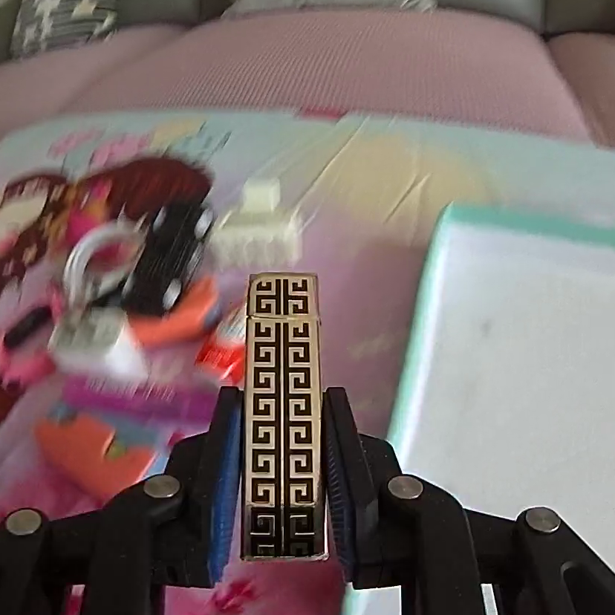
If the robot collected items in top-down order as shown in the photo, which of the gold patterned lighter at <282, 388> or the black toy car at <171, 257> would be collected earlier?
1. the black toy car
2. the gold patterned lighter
1

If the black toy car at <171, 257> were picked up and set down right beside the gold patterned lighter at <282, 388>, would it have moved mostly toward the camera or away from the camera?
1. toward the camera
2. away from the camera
1

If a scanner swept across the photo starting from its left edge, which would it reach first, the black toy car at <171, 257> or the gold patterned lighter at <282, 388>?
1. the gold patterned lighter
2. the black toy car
2

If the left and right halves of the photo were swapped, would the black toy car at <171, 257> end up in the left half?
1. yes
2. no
2

